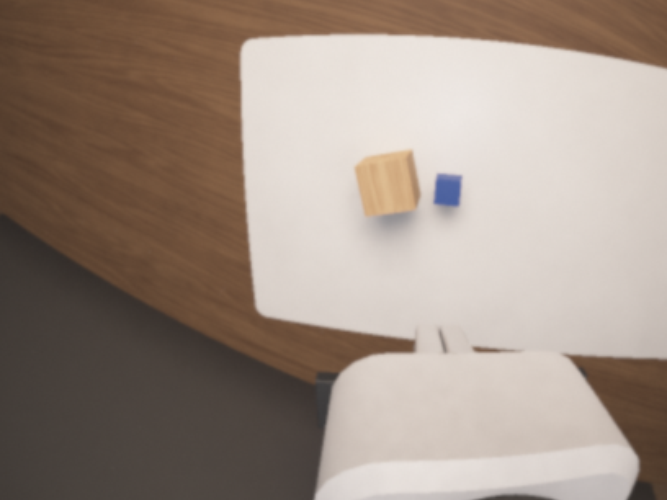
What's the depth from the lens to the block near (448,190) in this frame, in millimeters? Roughly 340 mm from the viewpoint.
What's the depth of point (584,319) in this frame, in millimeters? Roughly 369 mm from the viewpoint.
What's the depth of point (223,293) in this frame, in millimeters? Roughly 486 mm from the viewpoint.
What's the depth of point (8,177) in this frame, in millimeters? Roughly 548 mm from the viewpoint.
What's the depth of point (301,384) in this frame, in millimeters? Roughly 789 mm from the viewpoint.
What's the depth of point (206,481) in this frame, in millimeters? Roughly 556 mm from the viewpoint.
